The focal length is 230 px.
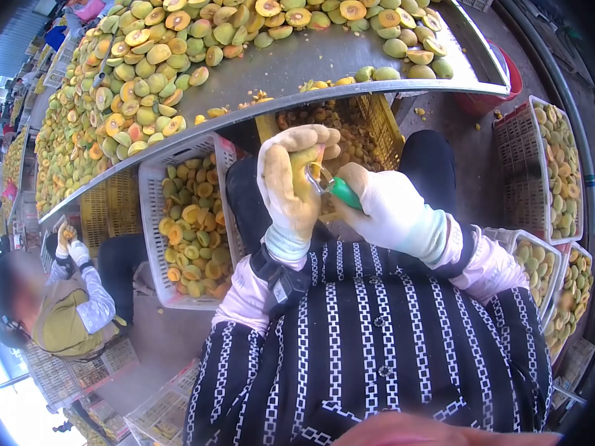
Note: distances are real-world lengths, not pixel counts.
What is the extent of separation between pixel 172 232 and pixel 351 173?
0.676 m

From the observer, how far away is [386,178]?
0.214 metres

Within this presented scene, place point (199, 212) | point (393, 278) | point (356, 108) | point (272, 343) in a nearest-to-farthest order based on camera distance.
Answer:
point (272, 343)
point (393, 278)
point (199, 212)
point (356, 108)

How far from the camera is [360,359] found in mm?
180

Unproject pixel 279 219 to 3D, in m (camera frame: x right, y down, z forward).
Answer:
(-0.019, -0.004, 0.239)

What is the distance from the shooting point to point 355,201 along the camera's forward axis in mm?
217

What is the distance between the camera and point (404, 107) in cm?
50.6

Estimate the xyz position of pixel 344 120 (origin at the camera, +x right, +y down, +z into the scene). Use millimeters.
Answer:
(181, -391, 793)

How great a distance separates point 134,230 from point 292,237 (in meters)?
1.063

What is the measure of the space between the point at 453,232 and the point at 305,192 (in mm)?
166

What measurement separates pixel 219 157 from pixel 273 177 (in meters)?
0.454

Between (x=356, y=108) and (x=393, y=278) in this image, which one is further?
(x=356, y=108)

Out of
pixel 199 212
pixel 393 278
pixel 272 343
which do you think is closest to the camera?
pixel 272 343

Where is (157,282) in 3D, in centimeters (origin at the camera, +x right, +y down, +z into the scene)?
(-49.8, 21.3, 68.5)

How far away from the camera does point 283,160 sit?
0.196 metres

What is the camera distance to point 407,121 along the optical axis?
760 millimetres

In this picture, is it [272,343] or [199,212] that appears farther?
[199,212]

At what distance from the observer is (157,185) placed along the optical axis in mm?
754

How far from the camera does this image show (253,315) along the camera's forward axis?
28.8 centimetres

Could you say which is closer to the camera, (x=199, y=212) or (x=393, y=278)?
(x=393, y=278)

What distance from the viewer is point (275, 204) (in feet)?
0.723

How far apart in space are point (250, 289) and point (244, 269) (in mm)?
28

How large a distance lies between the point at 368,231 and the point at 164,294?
772 mm
